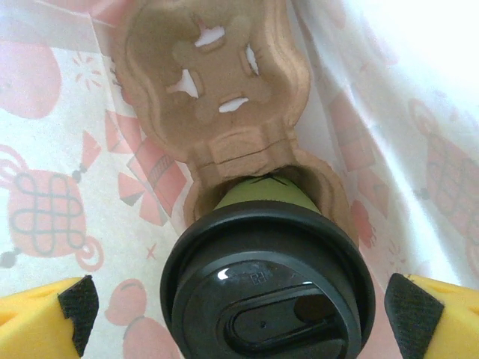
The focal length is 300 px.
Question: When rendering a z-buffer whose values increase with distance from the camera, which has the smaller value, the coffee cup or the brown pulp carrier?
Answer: the coffee cup

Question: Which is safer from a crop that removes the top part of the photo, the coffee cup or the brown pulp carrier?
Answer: the coffee cup

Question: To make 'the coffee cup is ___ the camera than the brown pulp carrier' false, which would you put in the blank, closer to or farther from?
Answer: farther from

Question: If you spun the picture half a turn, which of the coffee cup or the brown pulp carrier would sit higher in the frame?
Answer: the coffee cup

